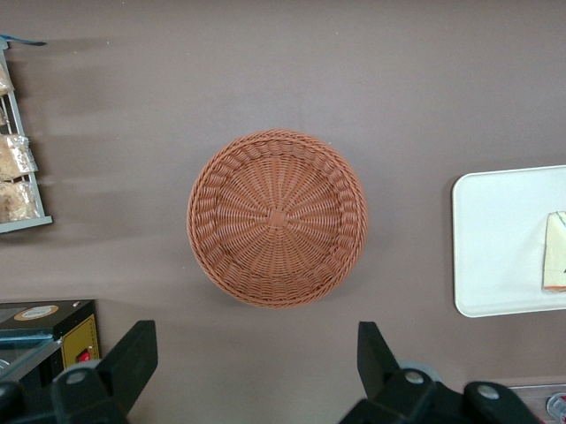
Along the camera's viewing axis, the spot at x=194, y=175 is 60 cm out.
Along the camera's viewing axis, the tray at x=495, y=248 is 62 cm out.
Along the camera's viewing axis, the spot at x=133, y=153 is 60 cm out.
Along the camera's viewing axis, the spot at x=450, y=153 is 60 cm out.
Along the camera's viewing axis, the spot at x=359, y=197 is 55 cm out.
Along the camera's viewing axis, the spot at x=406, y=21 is 57 cm out.
